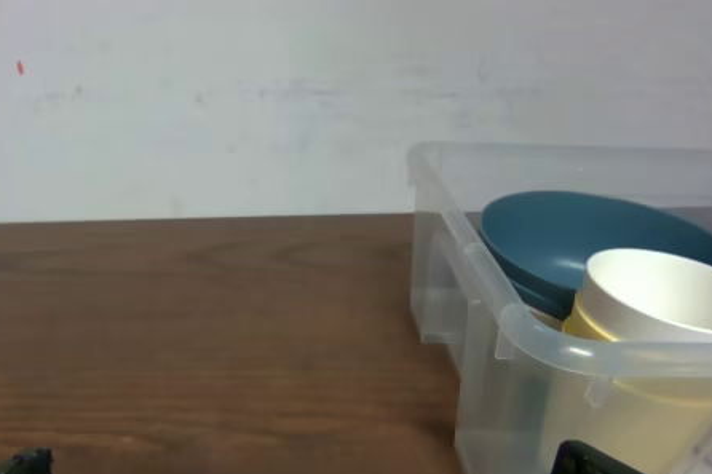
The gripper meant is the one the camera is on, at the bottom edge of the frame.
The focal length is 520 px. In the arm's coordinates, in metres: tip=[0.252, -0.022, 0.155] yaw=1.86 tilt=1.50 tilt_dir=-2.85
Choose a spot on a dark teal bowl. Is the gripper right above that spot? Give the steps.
Dark teal bowl: at (546, 229)
Spot straight below the gripper: below the picture
Gap right in the picture ~ 0.201 m
Gap up in the picture ~ 0.307 m
Picture right, in the arm's axes = (cos(yaw), sin(yaw)) = (cos(1.86), sin(1.86)) = (-0.285, 0.958)
Picture up, in the arm's axes = (-sin(yaw), cos(yaw)) = (-0.958, -0.285)
Move = gap right * picture right + gap up * picture up = 0.201 * (-0.285, 0.958) + 0.307 * (-0.958, -0.285) = (-0.351, 0.105) m
New position = tip + move = (0.252, -0.022) + (-0.351, 0.105) = (-0.099, 0.083) m
Length of the move = sqrt((-0.351)**2 + 0.105**2) = 0.366 m
Lined up (within 0.02 m)? 0.366 >= 0.02, so no
